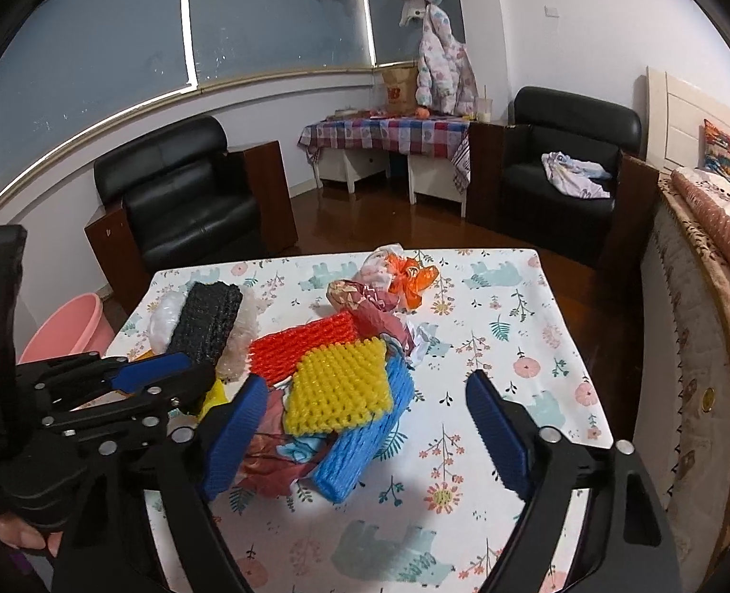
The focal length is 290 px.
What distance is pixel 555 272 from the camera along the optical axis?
1066 mm

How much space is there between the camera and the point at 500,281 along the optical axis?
0.287 metres

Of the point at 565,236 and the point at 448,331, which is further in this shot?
the point at 565,236

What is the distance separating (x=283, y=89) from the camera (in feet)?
5.350

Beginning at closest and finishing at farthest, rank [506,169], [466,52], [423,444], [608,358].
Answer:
[423,444]
[608,358]
[506,169]
[466,52]

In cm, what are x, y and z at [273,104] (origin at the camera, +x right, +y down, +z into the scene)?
(-64.2, -134.7, 167.3)

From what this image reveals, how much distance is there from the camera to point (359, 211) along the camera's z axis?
1759mm

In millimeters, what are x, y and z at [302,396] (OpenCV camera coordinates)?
(-32, 52, 143)

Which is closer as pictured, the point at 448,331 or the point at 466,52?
the point at 448,331

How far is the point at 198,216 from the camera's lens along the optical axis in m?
1.081

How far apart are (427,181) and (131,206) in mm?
1634

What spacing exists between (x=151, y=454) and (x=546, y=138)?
1.841m

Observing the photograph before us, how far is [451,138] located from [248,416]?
1539 millimetres

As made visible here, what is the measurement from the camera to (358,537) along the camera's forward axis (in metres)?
0.125

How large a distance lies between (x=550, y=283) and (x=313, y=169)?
190.1 centimetres

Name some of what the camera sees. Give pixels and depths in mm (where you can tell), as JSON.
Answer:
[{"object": "table", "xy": [499, 501], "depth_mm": 130}, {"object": "blue foam net", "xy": [365, 439]}, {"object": "yellow foam net", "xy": [339, 389]}, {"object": "orange plastic scrap", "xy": [413, 280], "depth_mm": 258}, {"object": "red foam net", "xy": [303, 346]}]

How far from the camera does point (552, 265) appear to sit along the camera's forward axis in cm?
110.8

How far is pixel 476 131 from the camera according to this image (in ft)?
3.733
